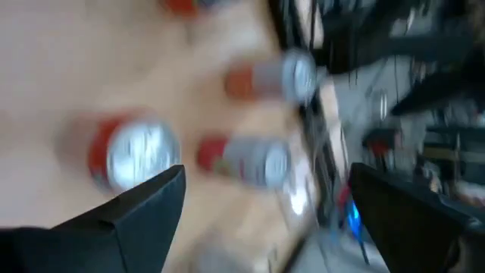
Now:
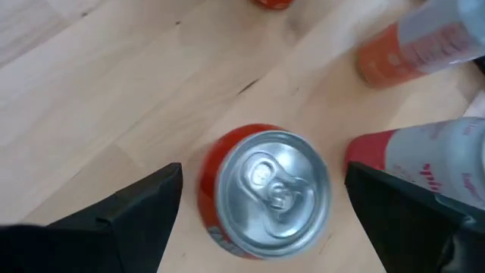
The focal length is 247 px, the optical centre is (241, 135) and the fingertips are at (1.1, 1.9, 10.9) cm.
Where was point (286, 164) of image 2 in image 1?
[156, 141]
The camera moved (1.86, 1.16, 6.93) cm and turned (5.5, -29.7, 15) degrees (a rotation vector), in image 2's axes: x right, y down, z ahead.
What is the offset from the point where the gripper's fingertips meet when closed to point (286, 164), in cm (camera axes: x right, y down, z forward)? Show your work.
Match in image 1: (156, 141)
Lens distortion: small
Corrected for the turn = (156, 141) rotated by (-5.5, 29.7, -15) degrees = (294, 169)
Disparity in x = 294 - 286 = 8 px, too small to triangulate
Estimated depth ≈ 10.6 cm
Right of the camera = (x - centre x) × depth / focal length = (286 - 241) × 10.6 / 247 = 1.9 cm
Down from the camera = (y - centre y) × depth / focal length = (164 - 135) × 10.6 / 247 = 1.2 cm
From the fingertips = (right, down, depth) - fingertips = (1.9, 1.2, 10.6) - (1.1, 1.9, 10.9) = (0.8, -0.7, -0.3) cm
Between the fingers? yes
